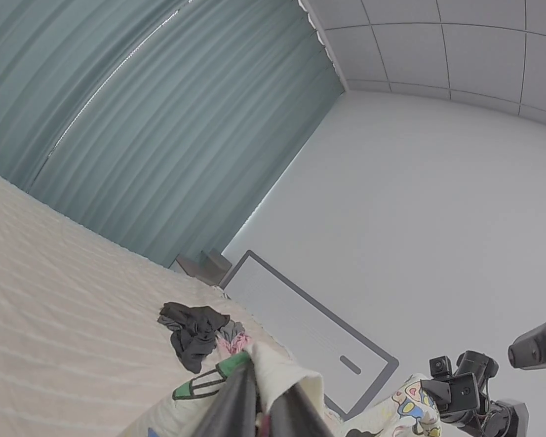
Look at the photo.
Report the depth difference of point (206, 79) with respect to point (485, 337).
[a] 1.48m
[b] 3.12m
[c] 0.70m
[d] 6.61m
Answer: c
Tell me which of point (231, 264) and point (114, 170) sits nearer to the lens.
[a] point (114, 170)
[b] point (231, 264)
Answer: a
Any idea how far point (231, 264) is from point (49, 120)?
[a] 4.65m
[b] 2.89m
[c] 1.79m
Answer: c
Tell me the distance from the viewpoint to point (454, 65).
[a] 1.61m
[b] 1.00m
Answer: a
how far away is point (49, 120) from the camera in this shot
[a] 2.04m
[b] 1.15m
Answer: b
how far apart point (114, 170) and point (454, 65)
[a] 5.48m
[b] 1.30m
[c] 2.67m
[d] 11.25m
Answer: c
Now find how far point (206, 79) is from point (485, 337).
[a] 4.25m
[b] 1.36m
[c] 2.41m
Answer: c
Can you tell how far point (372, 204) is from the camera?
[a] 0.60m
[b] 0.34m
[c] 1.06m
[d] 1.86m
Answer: d
